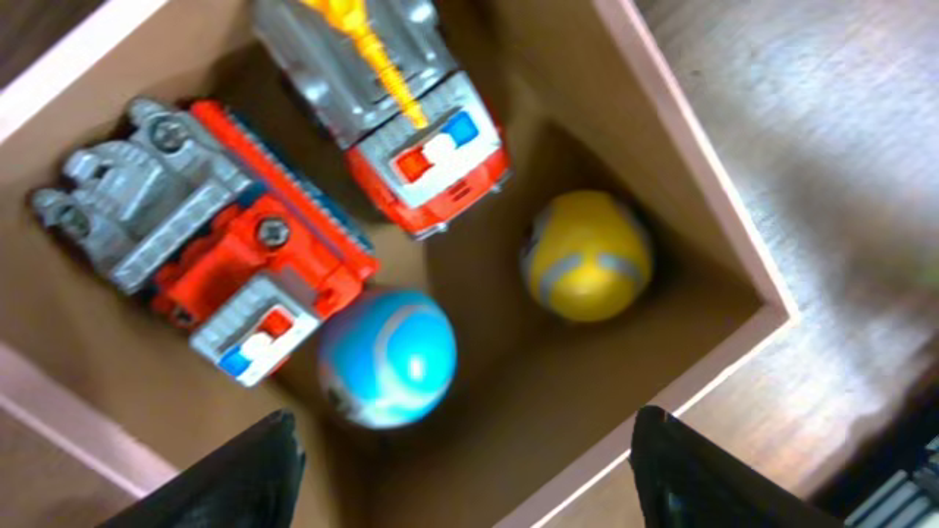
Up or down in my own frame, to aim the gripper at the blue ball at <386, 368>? down
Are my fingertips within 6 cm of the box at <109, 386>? No
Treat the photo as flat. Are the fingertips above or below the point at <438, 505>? Above
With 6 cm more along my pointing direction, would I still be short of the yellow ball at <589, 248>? Yes
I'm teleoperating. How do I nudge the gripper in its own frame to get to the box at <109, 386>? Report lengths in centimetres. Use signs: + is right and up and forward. -10.6, -2.1, 3.8
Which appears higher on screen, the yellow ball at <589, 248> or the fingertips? The yellow ball at <589, 248>
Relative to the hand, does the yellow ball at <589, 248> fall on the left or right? right
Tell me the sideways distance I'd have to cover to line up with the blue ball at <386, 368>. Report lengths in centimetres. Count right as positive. -3.3
